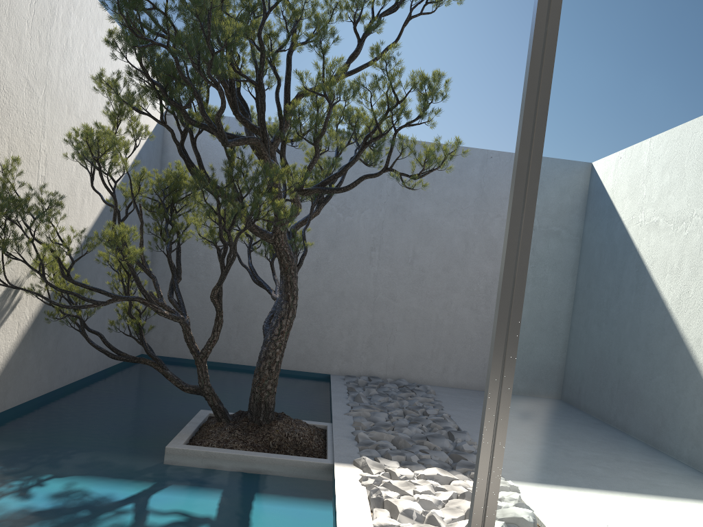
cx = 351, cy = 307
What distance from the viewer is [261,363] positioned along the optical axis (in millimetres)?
3894

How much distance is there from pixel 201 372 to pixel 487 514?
3111mm

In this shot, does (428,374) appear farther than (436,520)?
Yes

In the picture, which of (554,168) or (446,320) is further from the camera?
(446,320)

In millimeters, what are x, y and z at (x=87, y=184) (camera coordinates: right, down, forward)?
(-2100, -981, 4832)

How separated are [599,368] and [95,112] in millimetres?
4795

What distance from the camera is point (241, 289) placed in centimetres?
687

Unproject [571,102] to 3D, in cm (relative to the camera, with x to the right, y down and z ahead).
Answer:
(38, -36, 105)

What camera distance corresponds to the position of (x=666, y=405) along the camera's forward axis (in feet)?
3.56

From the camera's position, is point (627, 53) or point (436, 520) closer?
point (627, 53)

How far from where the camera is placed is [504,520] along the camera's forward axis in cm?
108

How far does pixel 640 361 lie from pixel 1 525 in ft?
8.19

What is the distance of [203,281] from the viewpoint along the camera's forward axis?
269 inches

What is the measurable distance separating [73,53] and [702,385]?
15.1 ft

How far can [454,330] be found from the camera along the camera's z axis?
6993 millimetres

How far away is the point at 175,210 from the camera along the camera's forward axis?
4.48 meters

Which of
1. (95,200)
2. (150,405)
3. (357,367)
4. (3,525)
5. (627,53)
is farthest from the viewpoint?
(357,367)

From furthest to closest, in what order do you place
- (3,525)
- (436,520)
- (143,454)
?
(143,454)
(436,520)
(3,525)

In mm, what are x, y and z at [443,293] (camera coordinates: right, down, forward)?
(1059, -163, 6965)

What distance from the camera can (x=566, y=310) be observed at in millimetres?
1070

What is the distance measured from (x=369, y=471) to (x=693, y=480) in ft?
8.39

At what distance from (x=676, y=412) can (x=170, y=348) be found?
6355mm

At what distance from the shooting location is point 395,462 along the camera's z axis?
3.67 m
